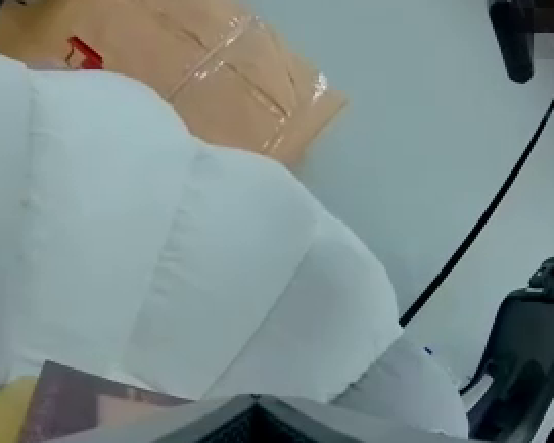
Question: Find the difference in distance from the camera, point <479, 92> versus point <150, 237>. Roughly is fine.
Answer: by 97cm

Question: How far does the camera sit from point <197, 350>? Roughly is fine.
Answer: Point <197, 350> sits about 33cm away.

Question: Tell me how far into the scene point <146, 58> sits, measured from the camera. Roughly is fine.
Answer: About 79cm from the camera.

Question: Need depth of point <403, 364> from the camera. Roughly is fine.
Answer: Maybe 41cm.

